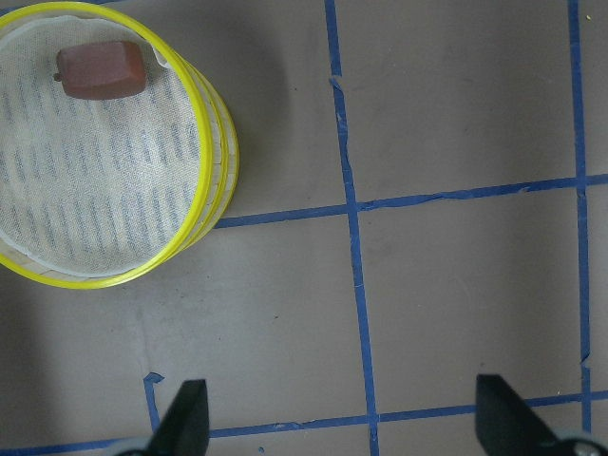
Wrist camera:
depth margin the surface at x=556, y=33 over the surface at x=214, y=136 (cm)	8.2
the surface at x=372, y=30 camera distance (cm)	43.2
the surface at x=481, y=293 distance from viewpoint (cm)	46.7
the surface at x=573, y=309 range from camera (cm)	46.7
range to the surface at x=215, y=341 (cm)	48.2
